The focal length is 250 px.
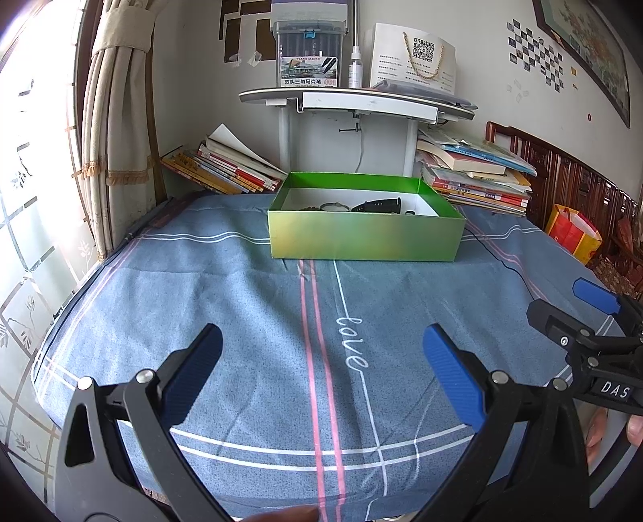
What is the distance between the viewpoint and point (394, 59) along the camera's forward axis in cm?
43.3

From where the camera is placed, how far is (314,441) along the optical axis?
0.475 ft

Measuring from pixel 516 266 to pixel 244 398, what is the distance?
0.429 m

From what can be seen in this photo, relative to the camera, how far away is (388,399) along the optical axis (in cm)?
17.4

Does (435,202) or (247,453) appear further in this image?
(435,202)

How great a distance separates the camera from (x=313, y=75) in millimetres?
429

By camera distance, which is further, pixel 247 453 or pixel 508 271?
pixel 508 271

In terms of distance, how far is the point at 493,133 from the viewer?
620 mm

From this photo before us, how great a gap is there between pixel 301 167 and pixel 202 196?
296 millimetres

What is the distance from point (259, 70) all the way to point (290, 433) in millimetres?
754

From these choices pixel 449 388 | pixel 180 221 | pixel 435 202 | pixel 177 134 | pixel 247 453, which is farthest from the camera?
pixel 177 134

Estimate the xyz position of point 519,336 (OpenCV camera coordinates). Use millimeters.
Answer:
(237, 98, 213)

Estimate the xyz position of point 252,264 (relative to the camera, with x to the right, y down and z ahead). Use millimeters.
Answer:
(-92, 12, 321)

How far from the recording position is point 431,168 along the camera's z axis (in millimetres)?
555

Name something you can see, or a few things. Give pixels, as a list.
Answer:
- blown-out window (24,121)

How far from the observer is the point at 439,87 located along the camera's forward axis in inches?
18.63

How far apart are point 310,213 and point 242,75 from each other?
535mm

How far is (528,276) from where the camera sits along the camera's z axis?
0.305 meters
